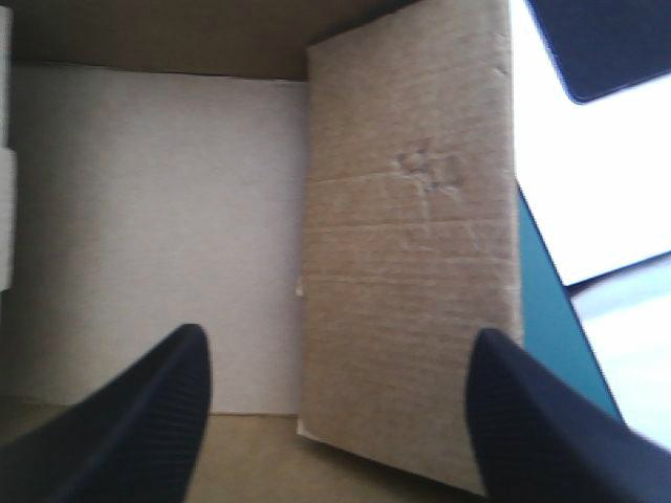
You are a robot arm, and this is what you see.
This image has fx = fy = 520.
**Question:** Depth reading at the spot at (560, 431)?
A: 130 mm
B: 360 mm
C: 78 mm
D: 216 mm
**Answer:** C

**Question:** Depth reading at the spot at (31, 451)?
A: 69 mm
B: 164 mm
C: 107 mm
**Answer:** A

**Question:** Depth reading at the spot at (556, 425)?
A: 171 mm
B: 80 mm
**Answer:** B

